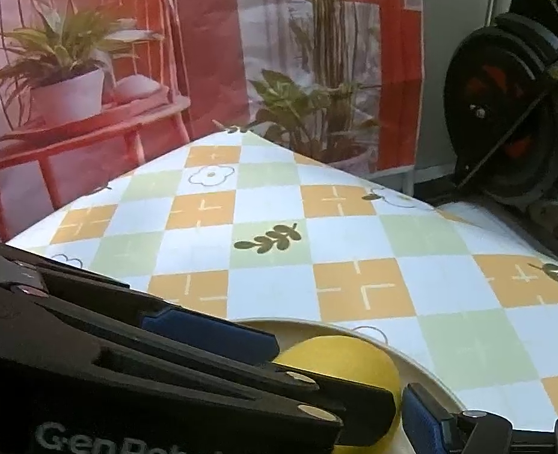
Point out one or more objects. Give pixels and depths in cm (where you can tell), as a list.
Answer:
- red plant backdrop (102, 18): 68.9 cm
- lemon (349, 367)

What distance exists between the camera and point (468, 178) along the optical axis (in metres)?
1.177

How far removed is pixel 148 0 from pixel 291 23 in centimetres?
27.0

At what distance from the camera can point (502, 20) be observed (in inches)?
35.80

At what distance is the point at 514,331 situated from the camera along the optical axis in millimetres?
226

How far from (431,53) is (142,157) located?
0.886 metres

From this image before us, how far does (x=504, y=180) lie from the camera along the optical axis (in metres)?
1.069

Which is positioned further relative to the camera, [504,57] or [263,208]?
[504,57]

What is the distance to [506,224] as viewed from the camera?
1119mm

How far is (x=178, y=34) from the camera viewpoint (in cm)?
75.1

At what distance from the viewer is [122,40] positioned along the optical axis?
2.372 feet

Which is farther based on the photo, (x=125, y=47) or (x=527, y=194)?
(x=527, y=194)

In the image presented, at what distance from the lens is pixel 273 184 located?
1.288ft

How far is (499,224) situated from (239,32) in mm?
834

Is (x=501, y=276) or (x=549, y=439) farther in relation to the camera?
(x=501, y=276)

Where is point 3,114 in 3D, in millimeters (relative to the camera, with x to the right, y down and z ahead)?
(-513, -224, 706)

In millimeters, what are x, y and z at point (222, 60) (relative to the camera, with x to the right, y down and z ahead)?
(-109, -314, 804)

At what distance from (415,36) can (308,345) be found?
2.921 ft
